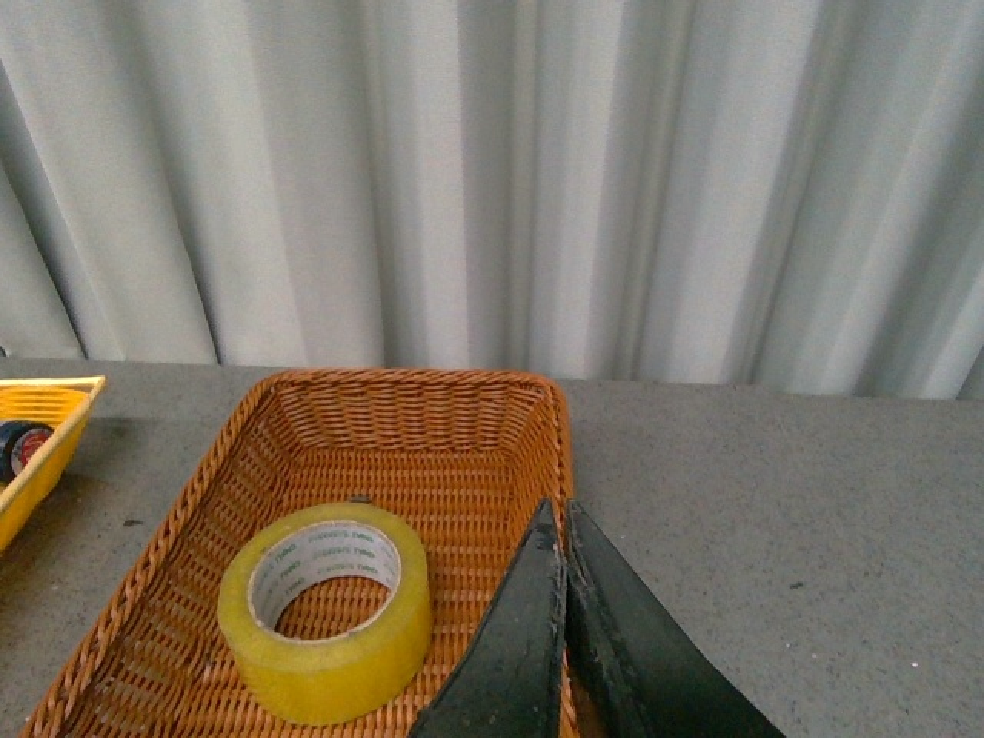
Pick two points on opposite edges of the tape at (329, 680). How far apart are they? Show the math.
Real span ≈ 10.1 cm
Edge pixels: (233, 651), (426, 574)
Span in the image = √((426 − 233)² + (651 − 574)²) = 208 px
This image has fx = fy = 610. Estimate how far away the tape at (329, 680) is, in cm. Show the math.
Depth = focal length × real span ÷ span in the image = 610 × 10.1 ÷ 208 = 29.6 cm
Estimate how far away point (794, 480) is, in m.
0.493
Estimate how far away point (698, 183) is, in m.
0.533
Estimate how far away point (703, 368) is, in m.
0.614
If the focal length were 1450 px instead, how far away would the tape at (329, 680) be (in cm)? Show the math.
Depth = focal length × real span ÷ span in the image = 1450 × 10.1 ÷ 208 = 70.4 cm
